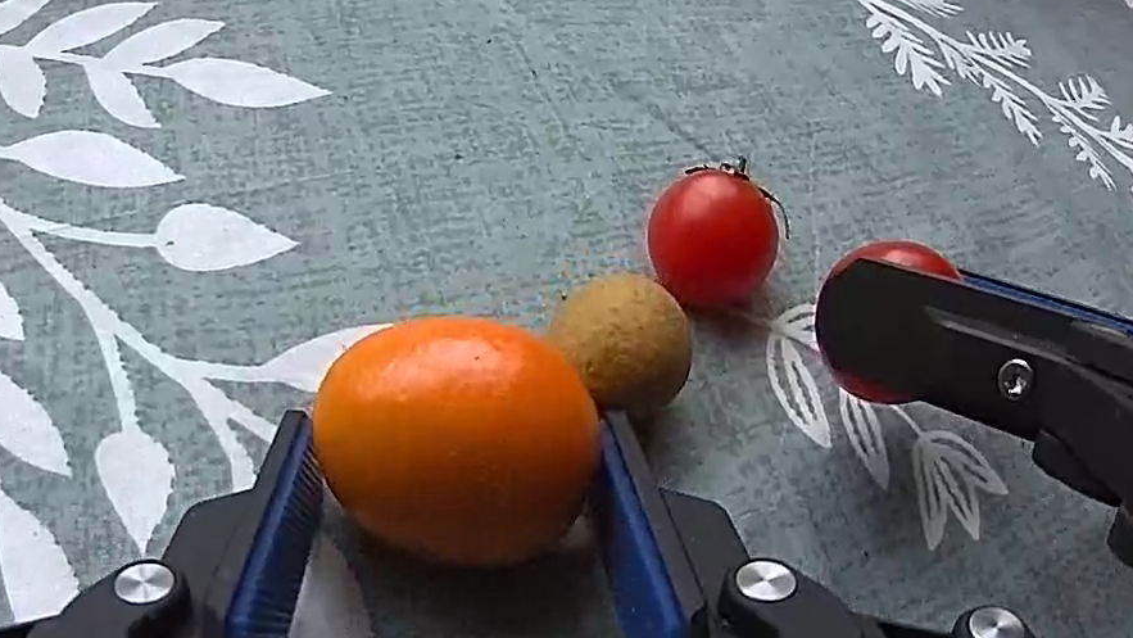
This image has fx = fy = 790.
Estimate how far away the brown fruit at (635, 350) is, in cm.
13.4
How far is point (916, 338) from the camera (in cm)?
10.0
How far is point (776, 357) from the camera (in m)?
0.151
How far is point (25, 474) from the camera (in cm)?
12.2
